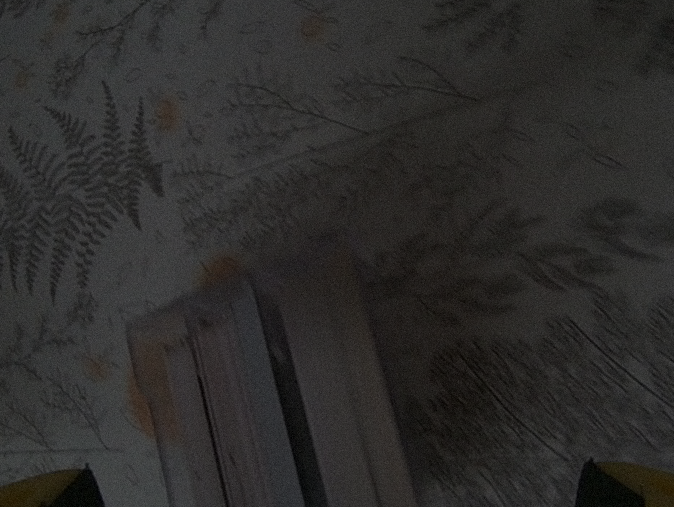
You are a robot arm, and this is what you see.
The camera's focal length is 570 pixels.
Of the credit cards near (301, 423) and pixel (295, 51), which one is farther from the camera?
pixel (295, 51)
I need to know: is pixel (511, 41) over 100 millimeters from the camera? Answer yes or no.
yes
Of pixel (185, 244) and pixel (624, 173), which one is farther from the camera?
pixel (185, 244)
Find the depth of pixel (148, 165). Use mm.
258
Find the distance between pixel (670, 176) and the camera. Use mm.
166
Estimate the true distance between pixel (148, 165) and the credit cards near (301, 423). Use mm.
165
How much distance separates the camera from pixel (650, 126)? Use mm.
169
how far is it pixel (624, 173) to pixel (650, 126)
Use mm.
15
